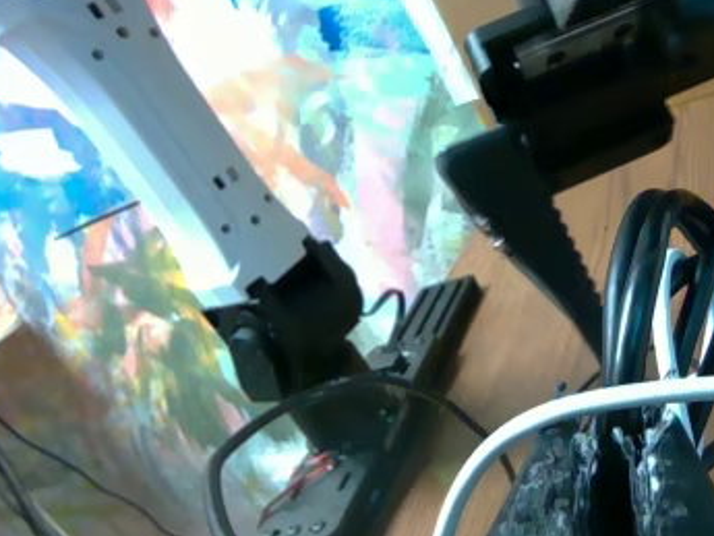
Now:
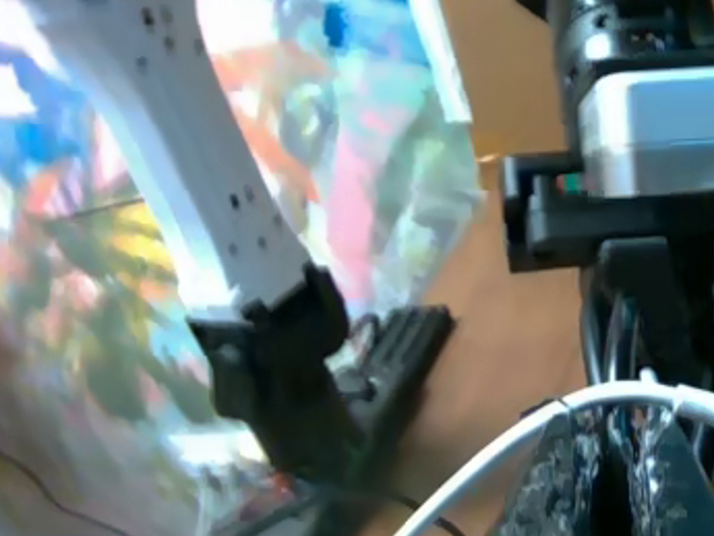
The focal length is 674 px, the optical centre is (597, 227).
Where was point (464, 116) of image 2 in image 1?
[471, 96]
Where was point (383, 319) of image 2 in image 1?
[411, 296]
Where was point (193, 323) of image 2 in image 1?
[209, 314]
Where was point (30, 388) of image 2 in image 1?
[127, 431]
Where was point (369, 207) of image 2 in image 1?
[398, 204]
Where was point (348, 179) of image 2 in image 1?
[373, 178]
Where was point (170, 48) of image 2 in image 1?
[125, 38]
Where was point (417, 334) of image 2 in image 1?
[445, 306]
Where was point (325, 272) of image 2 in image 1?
[328, 245]
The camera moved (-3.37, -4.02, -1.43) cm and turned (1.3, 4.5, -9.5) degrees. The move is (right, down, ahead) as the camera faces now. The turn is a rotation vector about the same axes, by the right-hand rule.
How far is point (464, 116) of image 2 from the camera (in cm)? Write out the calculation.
In image 1: (471, 96)
Lens distortion: small
Without the rotation = (471, 96) rotated by (-1.3, -4.5, 9.5) degrees = (439, 86)
Shift in y = 86 - 116 = -30 px
Pixels from centre = 86 - 227 = -141 px
Depth = (focal length * move down - pixels from centre * move ahead) / shift = (674 * (-4.02) - (-141) * (-1.43)) / (-30) = (-2709.48 - 201.63) / (-30) = -2911.11 / (-30) = 97.0 cm
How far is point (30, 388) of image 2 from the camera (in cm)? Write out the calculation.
In image 1: (127, 431)
Lens distortion: too large to triangulate
Depth by eye ≈ 136.0 cm
